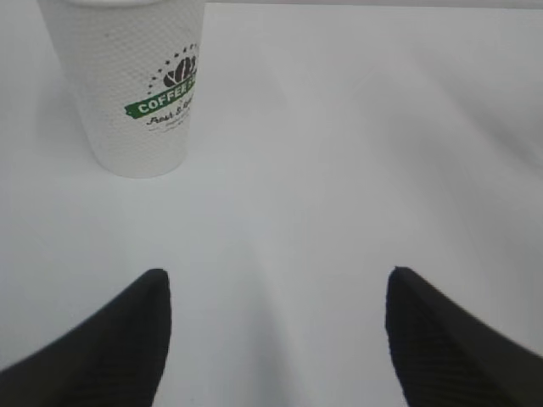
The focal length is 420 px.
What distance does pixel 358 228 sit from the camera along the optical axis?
251 mm

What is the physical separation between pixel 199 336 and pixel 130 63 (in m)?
0.127

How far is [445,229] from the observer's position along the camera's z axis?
0.854 ft

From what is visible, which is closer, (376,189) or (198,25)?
(198,25)

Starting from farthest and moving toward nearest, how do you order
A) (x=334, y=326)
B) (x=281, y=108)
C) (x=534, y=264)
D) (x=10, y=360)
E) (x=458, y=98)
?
(x=458, y=98) → (x=281, y=108) → (x=534, y=264) → (x=334, y=326) → (x=10, y=360)

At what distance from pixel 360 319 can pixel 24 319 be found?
0.511ft

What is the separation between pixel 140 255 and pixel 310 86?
205 millimetres

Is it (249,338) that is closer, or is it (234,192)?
(249,338)

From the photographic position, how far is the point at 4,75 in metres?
0.299

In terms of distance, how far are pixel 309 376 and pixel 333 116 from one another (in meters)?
0.199

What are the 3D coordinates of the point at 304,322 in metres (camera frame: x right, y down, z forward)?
(0.016, 0.065, 0.205)

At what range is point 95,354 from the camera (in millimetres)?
77

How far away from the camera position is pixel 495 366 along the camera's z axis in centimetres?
7.2

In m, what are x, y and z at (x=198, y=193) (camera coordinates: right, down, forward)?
(-0.044, 0.002, 0.252)

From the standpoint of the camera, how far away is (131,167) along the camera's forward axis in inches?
9.60

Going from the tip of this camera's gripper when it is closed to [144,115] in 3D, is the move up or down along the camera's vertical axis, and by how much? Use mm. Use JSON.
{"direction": "up", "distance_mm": 69}

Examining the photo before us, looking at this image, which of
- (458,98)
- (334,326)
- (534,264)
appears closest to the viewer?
(334,326)

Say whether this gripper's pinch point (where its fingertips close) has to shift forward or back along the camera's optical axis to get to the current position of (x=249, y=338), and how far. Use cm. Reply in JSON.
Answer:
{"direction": "forward", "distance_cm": 7.5}

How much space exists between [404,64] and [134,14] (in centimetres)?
29.5

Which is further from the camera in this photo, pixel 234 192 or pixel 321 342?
pixel 234 192

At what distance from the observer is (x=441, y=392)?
8.6 centimetres

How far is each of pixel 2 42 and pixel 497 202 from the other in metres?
0.384

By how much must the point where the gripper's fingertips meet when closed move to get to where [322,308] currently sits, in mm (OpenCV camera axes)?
(24, 28, 91)

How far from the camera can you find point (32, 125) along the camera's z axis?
0.885 feet

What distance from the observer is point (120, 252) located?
216 millimetres

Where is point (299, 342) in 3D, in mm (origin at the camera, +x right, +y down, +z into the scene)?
(13, 72, 198)

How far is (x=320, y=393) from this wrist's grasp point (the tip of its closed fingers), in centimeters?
8.7
